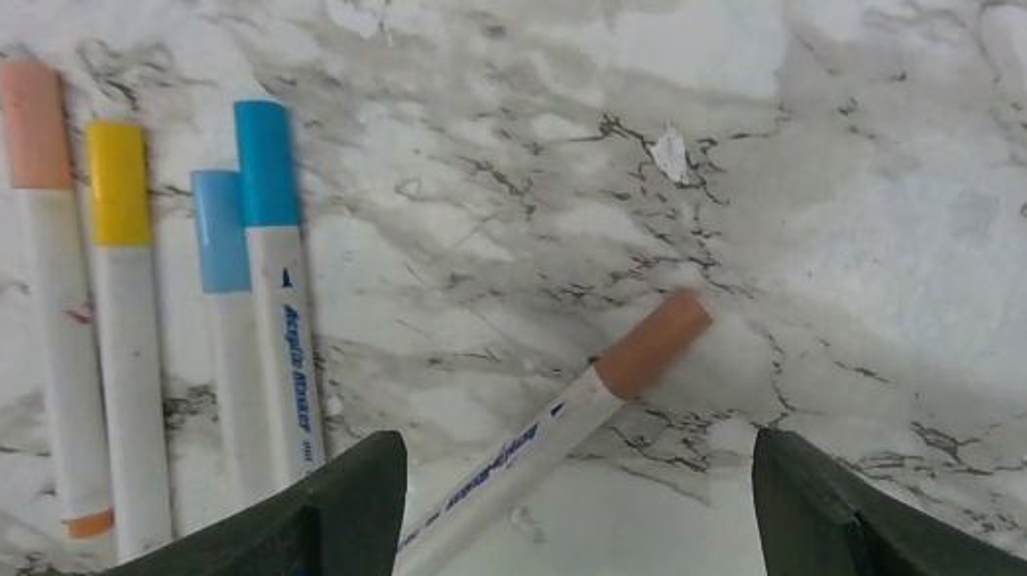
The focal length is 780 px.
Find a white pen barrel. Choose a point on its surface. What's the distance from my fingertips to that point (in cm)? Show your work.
Where the fingertips would meet: pixel (579, 444), depth ≈ 14.9 cm
White pen barrel: pixel (50, 209), depth ≈ 19.3 cm
Forward = object depth - fingertip depth = 19.3 - 14.9 = 4.4 cm
Right of the fingertips ≈ -13.6 cm
Down from the fingertips ≈ -5.4 cm
Total distance = sqrt(forward^2 + right^2 + down^2) = sqrt(4.4^2 + (-13.6)^2 + (-5.4)^2) = 15.3 cm
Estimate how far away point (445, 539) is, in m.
0.211
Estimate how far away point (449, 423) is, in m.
0.205
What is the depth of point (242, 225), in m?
0.193
